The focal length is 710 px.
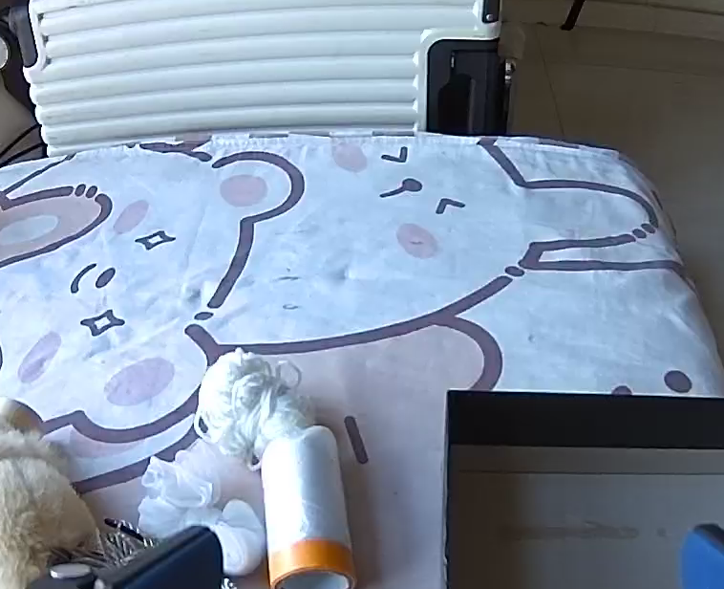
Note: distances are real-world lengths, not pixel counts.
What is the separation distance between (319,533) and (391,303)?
207mm

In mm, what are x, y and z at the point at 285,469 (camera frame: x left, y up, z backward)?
(41, -89, -359)

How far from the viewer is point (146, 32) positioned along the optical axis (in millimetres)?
629

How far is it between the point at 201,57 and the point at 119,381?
335 mm

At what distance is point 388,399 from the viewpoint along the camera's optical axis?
435 mm

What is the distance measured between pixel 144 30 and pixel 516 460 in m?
0.520

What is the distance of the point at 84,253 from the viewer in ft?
1.904

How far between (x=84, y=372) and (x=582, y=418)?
334 millimetres

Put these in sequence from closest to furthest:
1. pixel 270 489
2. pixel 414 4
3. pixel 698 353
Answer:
pixel 270 489 < pixel 698 353 < pixel 414 4

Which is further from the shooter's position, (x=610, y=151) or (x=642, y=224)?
(x=610, y=151)

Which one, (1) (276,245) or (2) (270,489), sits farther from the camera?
(1) (276,245)

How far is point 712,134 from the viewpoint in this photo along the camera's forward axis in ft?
3.374

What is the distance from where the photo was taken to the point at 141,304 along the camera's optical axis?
522 mm

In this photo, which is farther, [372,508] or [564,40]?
[564,40]

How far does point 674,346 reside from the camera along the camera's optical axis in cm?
45.3

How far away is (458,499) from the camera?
37.3 cm

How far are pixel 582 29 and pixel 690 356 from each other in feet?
3.727

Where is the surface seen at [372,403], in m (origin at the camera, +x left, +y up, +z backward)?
(-0.006, -0.067, -0.433)

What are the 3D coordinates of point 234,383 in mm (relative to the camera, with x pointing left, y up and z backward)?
(71, -48, -385)

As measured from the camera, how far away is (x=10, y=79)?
68.8cm

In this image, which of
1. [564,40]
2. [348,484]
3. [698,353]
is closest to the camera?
[348,484]

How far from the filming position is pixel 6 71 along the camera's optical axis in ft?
2.234

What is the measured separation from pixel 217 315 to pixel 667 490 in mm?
325
